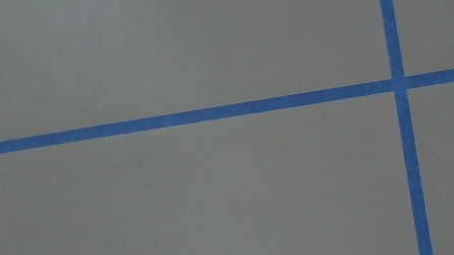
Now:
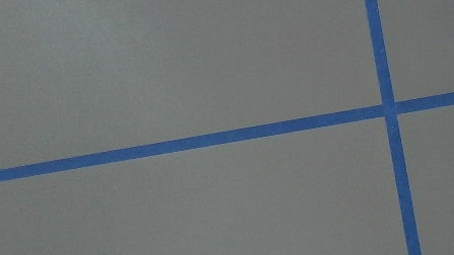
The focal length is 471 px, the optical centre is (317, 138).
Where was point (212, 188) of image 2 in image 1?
[216, 163]
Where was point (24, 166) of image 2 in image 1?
[23, 138]
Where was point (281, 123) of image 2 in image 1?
[287, 97]
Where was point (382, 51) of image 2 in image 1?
[392, 24]
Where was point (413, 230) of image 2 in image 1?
[422, 207]
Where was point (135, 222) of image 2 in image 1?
[136, 196]
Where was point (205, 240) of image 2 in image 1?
[208, 215]
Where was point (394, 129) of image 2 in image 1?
[403, 103]
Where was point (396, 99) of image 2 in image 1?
[406, 74]
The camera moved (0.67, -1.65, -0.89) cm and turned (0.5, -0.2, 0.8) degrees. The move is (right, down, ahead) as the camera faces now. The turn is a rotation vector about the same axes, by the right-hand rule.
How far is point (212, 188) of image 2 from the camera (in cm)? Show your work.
Match in image 1: (216, 163)
Lens distortion: small
Without the rotation = (216, 163) rotated by (-0.5, 0.2, -0.8) degrees = (218, 168)
Shift in y = 168 - 188 = -20 px
Pixels from centre = 168 - 138 = 30 px
Depth = (focal length × move down - pixels from centre × move ahead) / shift = (471 × (-1.65) - 30 × (-0.89)) / (-20) = (-777.15 - (-26.7)) / (-20) = -750.45 / (-20) = 37.5 cm
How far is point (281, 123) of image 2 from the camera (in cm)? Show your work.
Match in image 1: (287, 97)
Lens distortion: small
Without the rotation = (287, 97) rotated by (-0.5, 0.2, -0.8) degrees = (288, 102)
Shift in y = 102 - 123 = -21 px
Pixels from centre = 102 - 138 = -36 px
Depth = (focal length × move down - pixels from centre × move ahead) / shift = (471 × (-1.65) - (-36) × (-0.89)) / (-21) = (-777.15 - 32.04) / (-21) = -809.19 / (-21) = 38.5 cm
